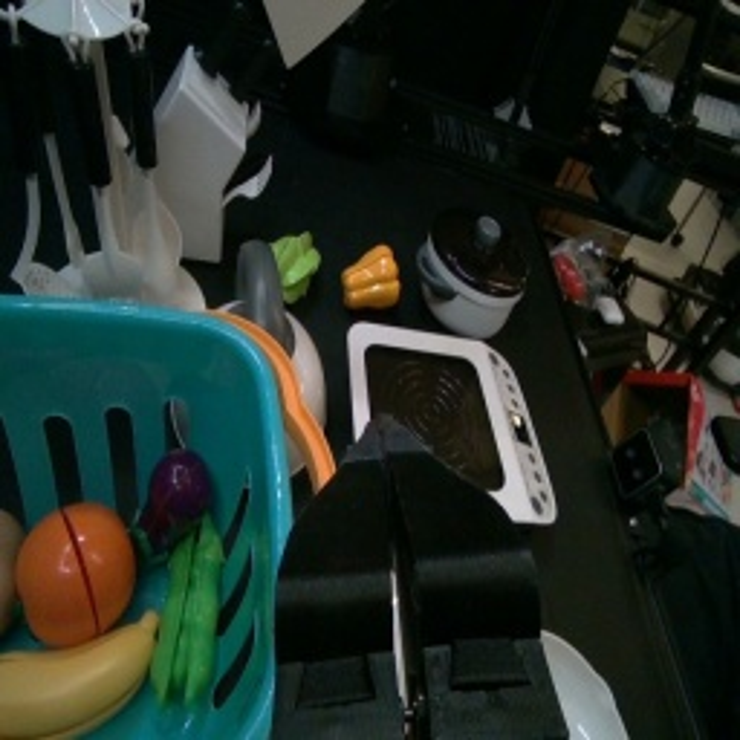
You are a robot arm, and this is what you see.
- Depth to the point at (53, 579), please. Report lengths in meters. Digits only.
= 0.27
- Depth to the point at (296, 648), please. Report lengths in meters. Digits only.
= 0.07
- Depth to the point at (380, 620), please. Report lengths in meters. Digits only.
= 0.07
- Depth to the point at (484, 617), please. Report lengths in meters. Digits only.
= 0.07
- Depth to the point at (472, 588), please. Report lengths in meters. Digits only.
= 0.07
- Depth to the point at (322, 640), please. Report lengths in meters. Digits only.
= 0.07
